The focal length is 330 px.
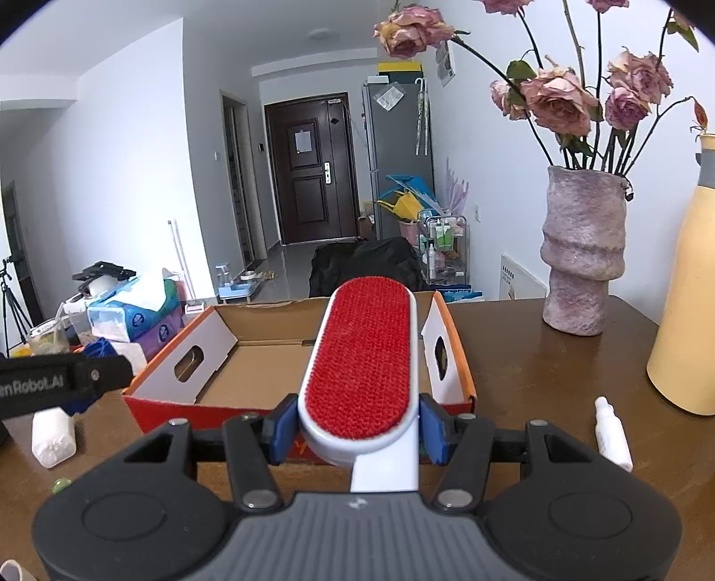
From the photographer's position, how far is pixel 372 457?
11.0 cm

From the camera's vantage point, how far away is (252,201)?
3.71 metres

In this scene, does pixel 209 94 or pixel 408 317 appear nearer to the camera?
pixel 408 317

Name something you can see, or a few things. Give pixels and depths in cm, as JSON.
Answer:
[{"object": "white bottle", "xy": [612, 431], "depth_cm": 22.4}, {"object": "table", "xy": [536, 358], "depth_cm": 39.1}]

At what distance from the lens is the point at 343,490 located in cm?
25.0

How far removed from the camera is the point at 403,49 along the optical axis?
239mm

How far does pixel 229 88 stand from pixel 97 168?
66.57 inches

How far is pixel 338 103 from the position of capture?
3840mm

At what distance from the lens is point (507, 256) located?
1.34 metres

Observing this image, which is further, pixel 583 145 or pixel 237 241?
pixel 237 241

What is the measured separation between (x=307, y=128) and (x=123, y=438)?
15.364 feet

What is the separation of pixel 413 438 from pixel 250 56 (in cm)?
466.3

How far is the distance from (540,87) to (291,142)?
465.7cm

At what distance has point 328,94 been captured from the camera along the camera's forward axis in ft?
12.33

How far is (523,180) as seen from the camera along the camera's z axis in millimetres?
1062

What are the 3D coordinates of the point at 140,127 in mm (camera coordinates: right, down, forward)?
(-1884, -1684, 2026)

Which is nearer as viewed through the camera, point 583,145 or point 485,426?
point 485,426

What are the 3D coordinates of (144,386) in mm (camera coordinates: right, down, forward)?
(-230, 67, 298)
